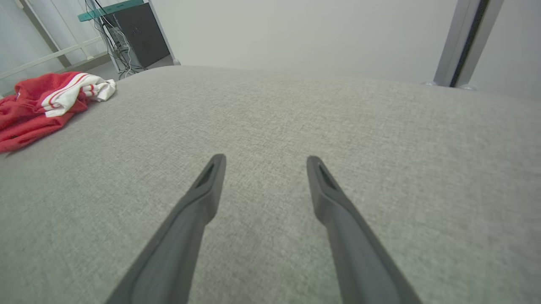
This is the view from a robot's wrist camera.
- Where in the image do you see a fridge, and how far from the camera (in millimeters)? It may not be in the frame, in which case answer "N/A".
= N/A
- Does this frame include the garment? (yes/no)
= Yes
